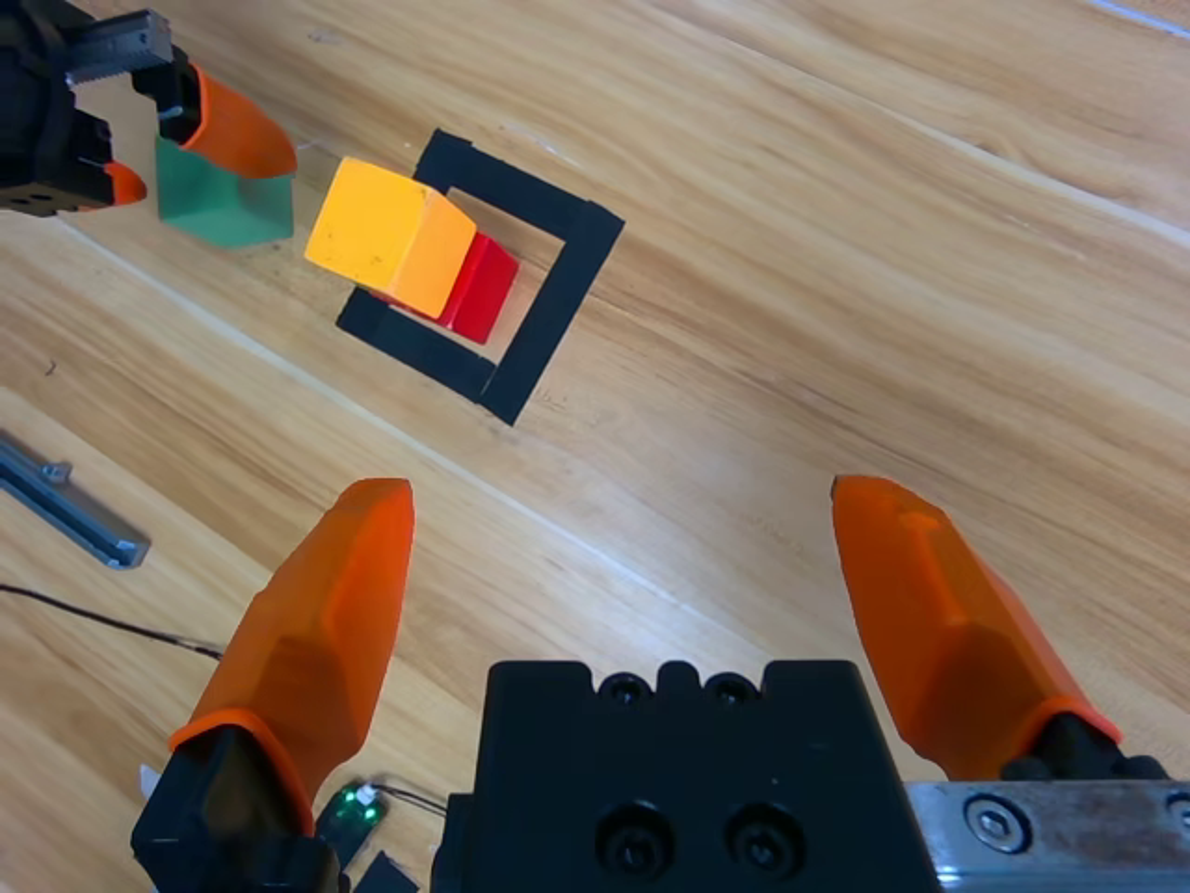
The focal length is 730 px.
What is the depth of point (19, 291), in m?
0.39
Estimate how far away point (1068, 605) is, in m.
0.28
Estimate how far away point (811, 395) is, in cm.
29.8
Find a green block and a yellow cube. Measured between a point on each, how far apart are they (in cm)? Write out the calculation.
Green block: at (216, 205), depth ≈ 31.3 cm
Yellow cube: at (391, 233), depth ≈ 25.3 cm
Difference across the image ≈ 9.8 cm
Depth difference = 31.3 - 25.3 = 6.0 cm
Distance = √(difference across the image² + depth difference²) = √(9.8² + 6.0²) = 11.5 cm
